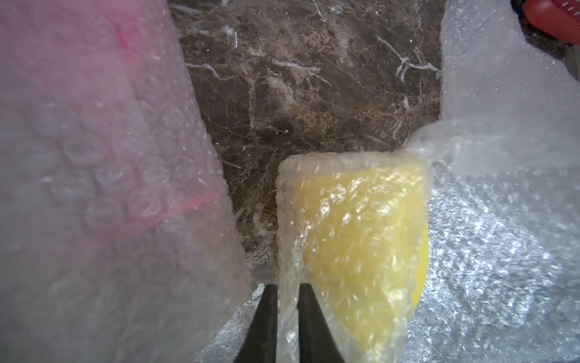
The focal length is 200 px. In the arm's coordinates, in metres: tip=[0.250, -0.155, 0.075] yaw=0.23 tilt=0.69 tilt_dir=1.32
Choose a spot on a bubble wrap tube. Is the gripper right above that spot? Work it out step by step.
Bubble wrap tube: pixel (124, 284)
Spot straight below the gripper: (256, 262)
Offset right in the picture ≈ -0.060 m
Offset up in the picture ≈ 0.015 m (measured in the arm's xy plane; from this camera angle, the point appears below the landing spot)
Picture right, in the arm's axes = (cos(yaw), sin(yaw)) = (cos(0.23), sin(0.23)) = (0.974, 0.228)
Picture up, in the arm's axes = (-sin(yaw), cos(yaw)) = (-0.228, 0.974)
Move = offset right * picture right + offset up * picture up = -0.060 * (0.974, 0.228) + 0.015 * (-0.228, 0.974) = (-0.062, 0.001) m
New position = tip + move = (0.250, -0.155) + (-0.062, 0.001) = (0.188, -0.154) m
Distance to move = sqrt((-0.062)^2 + 0.001^2) = 0.062 m
Lined up (within 0.02 m)? 0.062 >= 0.02, so no
